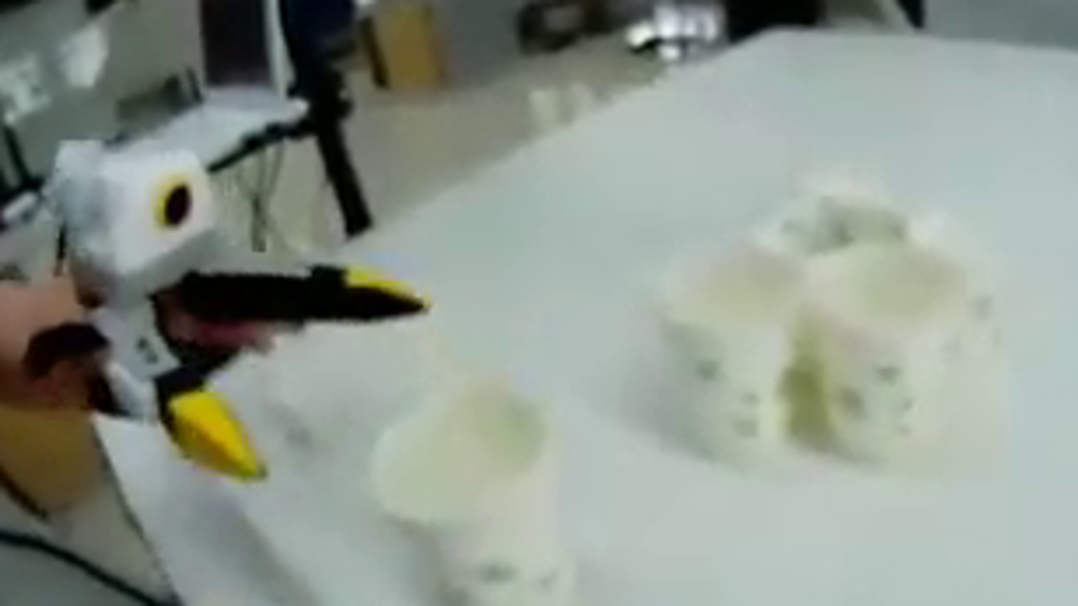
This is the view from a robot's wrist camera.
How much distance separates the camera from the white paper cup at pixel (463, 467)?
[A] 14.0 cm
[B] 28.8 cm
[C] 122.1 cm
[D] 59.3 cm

B

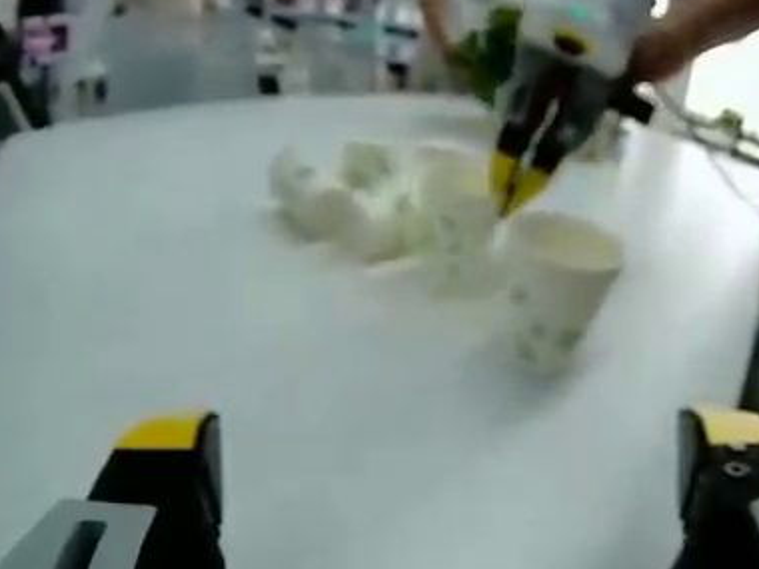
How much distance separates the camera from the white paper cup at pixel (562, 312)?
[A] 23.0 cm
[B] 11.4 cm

A

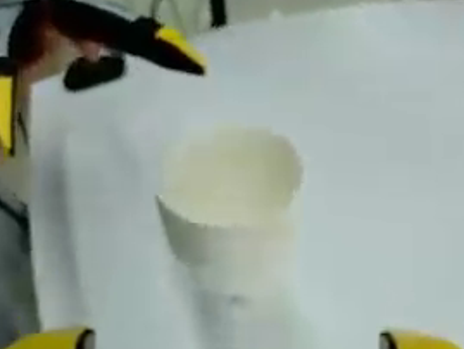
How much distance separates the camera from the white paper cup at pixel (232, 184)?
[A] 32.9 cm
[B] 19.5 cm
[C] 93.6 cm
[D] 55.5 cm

B

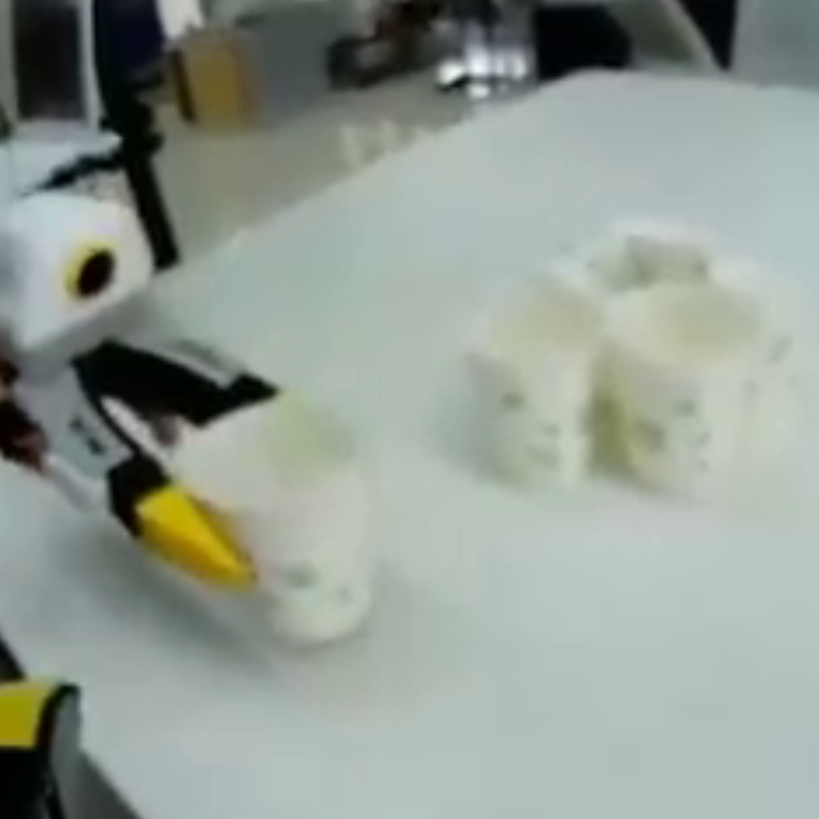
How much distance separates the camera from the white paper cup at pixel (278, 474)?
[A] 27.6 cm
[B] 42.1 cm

A

